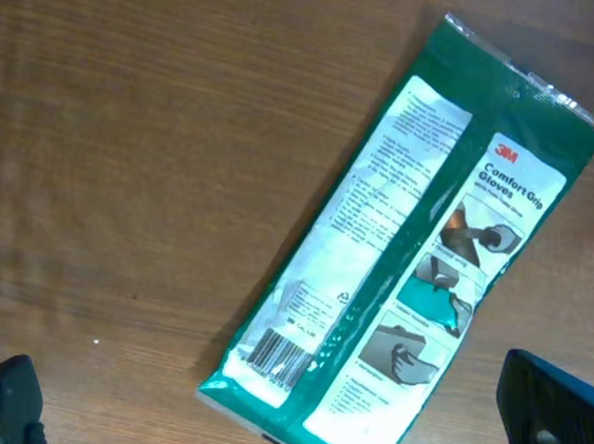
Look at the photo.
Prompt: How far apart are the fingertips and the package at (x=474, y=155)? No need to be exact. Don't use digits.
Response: twenty-seven centimetres

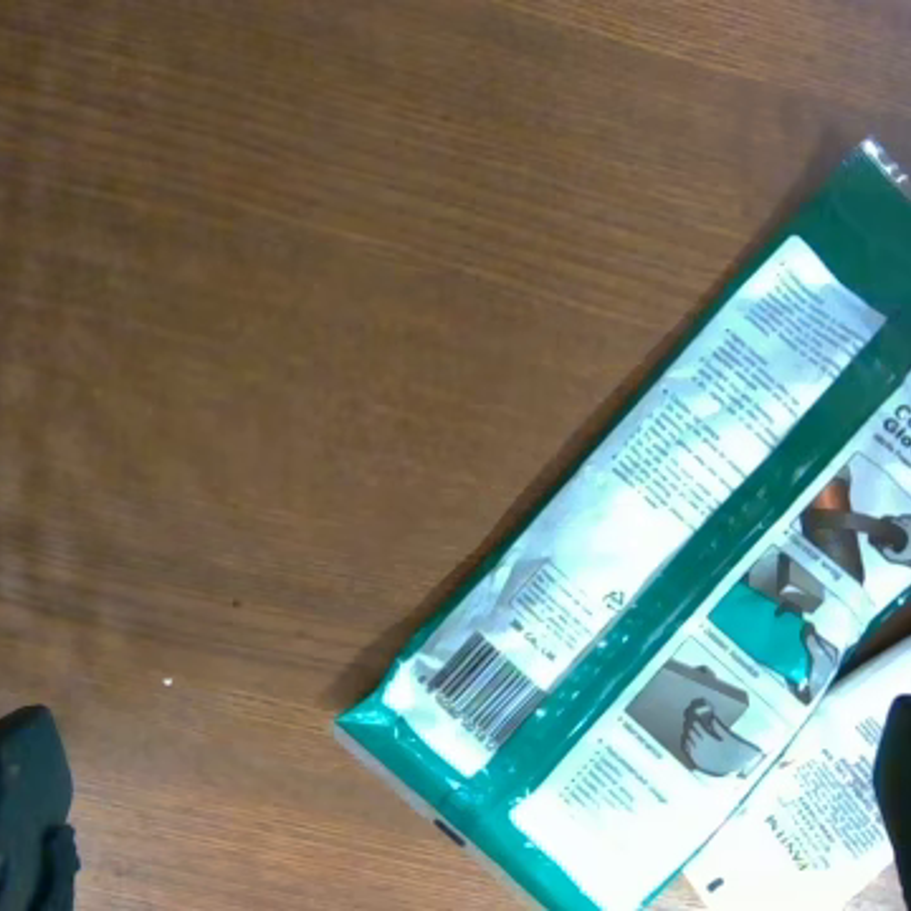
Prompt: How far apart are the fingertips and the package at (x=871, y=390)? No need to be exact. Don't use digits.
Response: twenty-eight centimetres

